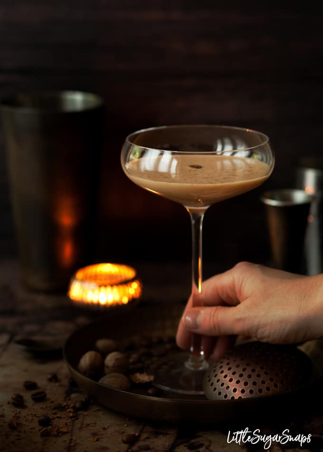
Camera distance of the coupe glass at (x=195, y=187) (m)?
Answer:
0.642 m.
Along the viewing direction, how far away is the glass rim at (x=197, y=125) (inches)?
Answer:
28.1 in.
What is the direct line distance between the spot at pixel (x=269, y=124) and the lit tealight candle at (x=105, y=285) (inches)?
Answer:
9.3 in.
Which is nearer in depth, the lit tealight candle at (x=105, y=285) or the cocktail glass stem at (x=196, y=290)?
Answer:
The cocktail glass stem.
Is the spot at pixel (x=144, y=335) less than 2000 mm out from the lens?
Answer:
Yes.
